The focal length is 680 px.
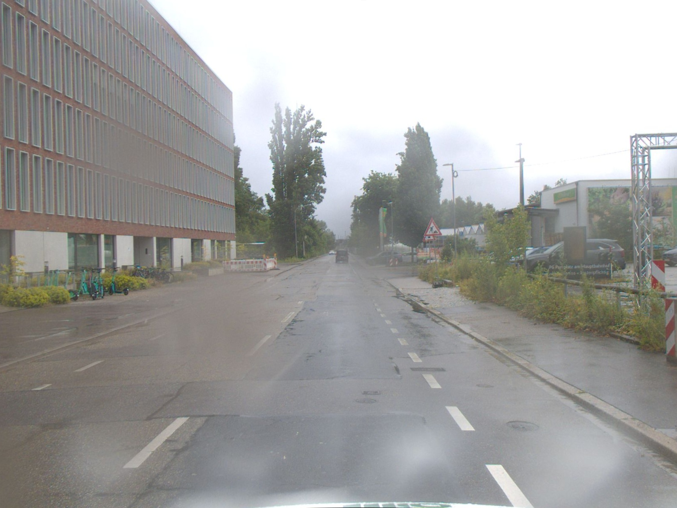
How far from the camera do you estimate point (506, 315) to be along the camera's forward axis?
673 inches

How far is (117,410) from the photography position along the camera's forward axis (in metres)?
7.27

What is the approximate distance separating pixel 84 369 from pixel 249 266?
5408 centimetres

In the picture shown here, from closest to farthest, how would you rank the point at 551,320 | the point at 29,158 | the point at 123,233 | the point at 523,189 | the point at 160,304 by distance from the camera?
the point at 551,320, the point at 523,189, the point at 160,304, the point at 29,158, the point at 123,233

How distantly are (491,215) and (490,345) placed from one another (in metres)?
11.6

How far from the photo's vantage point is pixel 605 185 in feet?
235

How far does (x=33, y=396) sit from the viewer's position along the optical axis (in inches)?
340

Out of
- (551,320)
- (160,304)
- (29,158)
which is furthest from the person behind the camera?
(29,158)

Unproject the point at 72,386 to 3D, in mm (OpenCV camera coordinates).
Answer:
(-3541, 1681, 9226)

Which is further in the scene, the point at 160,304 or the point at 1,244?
the point at 1,244

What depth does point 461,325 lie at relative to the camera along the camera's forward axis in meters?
15.5

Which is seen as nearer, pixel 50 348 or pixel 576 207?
pixel 50 348

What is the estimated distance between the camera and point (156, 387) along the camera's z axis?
8.82 m

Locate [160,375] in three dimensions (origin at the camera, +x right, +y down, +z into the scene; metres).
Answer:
(-2.49, 1.63, 9.68)

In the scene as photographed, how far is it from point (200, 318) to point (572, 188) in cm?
6285

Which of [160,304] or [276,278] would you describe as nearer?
[160,304]

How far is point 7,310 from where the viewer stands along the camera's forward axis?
76.8 ft

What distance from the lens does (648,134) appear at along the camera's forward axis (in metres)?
13.3

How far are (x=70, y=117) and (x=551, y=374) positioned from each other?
3887 cm

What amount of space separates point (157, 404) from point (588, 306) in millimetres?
9067

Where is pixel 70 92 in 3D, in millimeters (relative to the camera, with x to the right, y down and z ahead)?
(-16095, -9235, 41557)

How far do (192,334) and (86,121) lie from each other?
3275cm

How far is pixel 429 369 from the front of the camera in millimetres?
9514
